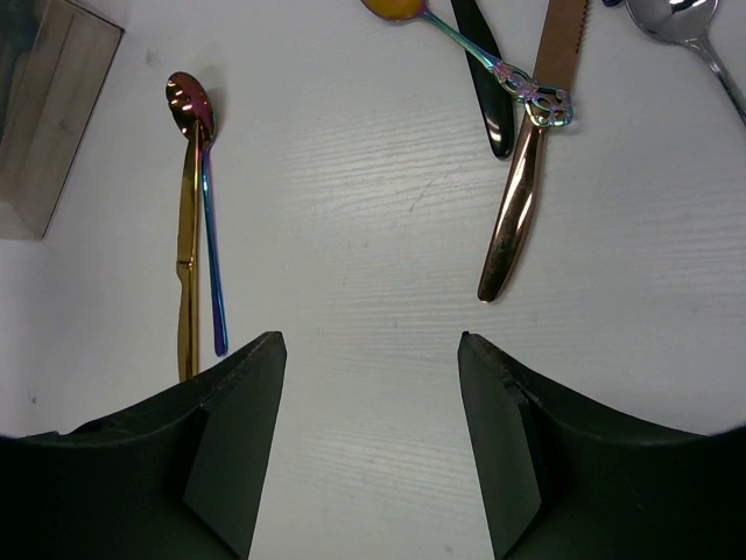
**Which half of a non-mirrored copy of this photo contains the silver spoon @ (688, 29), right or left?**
Right.

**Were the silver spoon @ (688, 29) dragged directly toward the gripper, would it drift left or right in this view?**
Left.

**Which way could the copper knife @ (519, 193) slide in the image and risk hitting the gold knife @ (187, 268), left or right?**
Left.

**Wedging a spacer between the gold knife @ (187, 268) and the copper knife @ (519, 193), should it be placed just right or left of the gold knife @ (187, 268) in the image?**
Right.

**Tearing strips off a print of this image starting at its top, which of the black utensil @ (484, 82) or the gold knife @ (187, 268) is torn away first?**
The black utensil.

